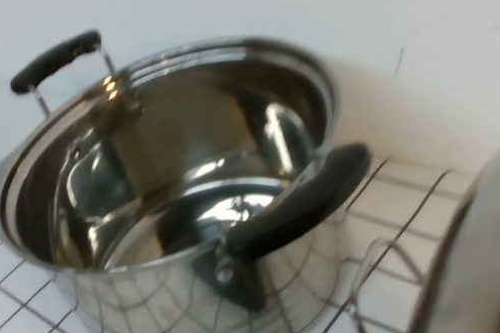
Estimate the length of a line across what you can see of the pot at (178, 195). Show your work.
Actual size ≈ 23.8 cm
Edge pixels: (4, 179), (342, 222)
Apparent size = √((342 − 4)² + (222 − 179)²) = 341 px
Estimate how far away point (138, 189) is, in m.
0.536
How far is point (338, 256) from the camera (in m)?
0.425
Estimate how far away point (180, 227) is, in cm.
53.1
